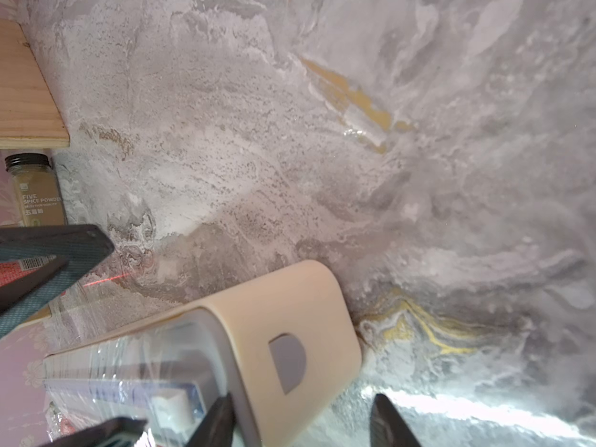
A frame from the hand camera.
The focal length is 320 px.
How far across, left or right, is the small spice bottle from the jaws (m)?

left: 0.321

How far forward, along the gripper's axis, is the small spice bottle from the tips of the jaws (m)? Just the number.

0.304

